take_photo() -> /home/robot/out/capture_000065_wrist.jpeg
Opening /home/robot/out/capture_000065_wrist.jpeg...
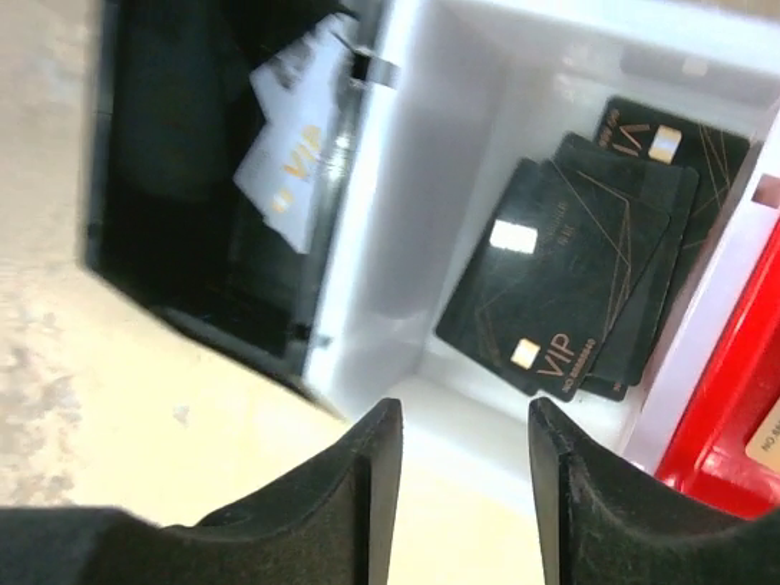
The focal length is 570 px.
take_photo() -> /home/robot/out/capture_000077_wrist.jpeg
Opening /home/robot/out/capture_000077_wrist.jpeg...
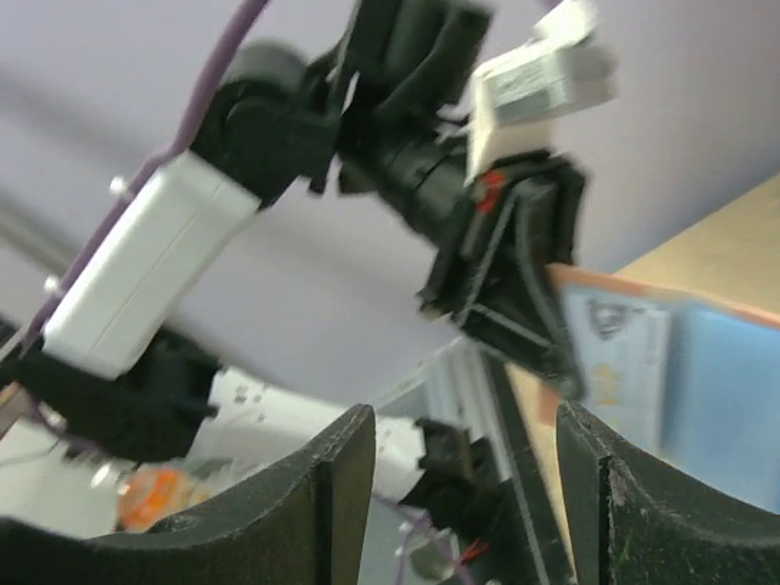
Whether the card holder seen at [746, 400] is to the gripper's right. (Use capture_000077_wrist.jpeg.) yes
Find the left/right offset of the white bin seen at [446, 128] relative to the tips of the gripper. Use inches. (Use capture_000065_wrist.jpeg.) Approximately 0.3 in to the left.
